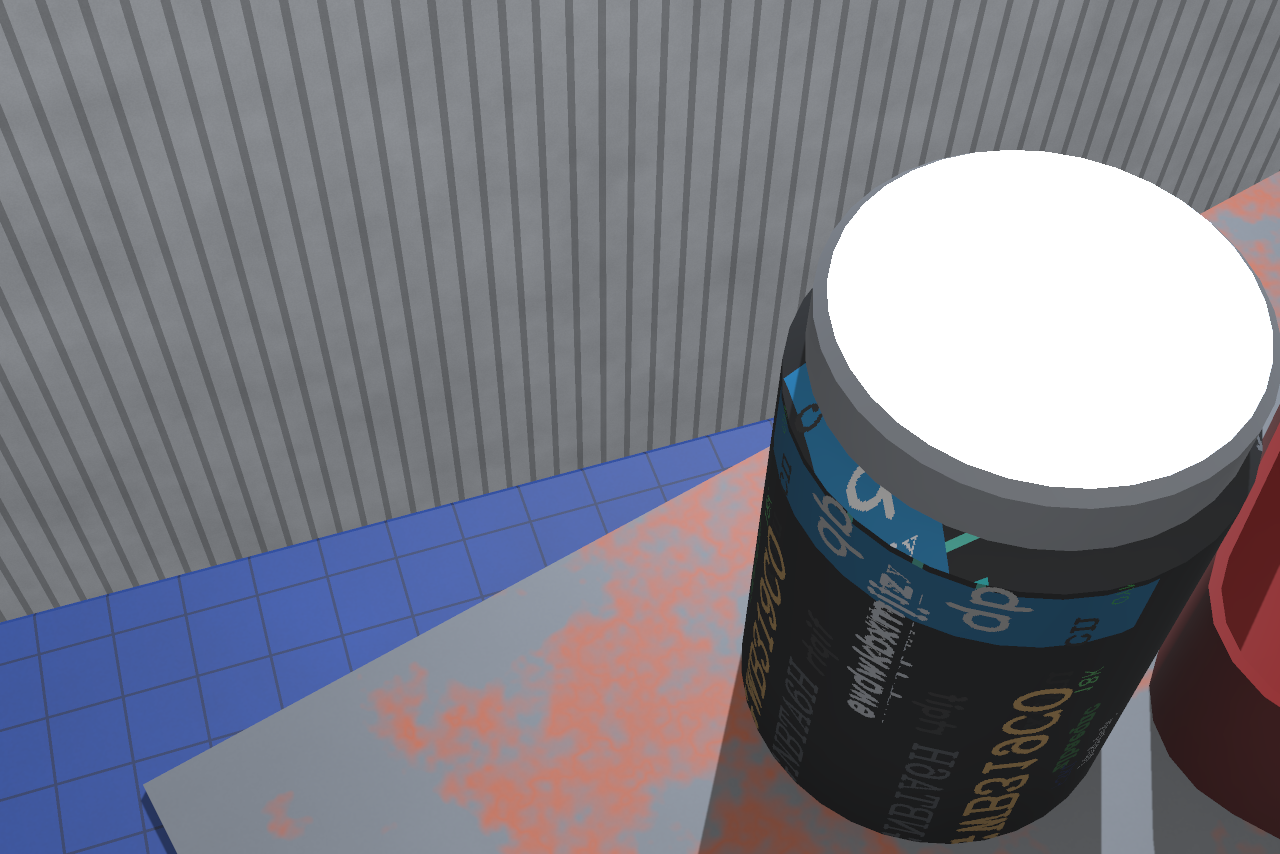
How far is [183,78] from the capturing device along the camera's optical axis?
0.69 meters

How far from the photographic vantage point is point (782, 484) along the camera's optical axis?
26.1 centimetres

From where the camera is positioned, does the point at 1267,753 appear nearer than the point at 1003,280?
No

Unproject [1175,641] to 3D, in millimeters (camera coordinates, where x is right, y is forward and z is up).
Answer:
(108, 321, -43)

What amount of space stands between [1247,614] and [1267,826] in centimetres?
4.8

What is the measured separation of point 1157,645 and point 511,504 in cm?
15.2

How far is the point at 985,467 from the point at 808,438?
0.111 ft

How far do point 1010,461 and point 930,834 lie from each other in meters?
0.11

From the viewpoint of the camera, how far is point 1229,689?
0.978ft

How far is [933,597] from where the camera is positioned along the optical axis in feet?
0.79

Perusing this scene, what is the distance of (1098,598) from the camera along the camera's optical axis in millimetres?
234

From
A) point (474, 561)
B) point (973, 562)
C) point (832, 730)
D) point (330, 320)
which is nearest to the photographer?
point (973, 562)

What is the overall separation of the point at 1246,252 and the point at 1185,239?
180 mm

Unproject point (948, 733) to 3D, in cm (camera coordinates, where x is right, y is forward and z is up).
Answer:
(5.3, 27.1, -5.2)

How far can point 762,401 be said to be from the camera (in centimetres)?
103.2

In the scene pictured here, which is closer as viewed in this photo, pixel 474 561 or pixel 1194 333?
pixel 1194 333

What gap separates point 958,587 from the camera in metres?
0.23

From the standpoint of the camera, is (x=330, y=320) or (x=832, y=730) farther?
(x=330, y=320)

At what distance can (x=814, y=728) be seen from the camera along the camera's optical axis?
0.29 m

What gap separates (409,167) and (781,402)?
21.59 inches

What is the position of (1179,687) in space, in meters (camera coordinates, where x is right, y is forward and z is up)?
(0.107, 0.317, -0.052)

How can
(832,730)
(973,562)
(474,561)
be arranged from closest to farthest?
(973,562)
(832,730)
(474,561)

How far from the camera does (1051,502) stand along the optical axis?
0.22 meters
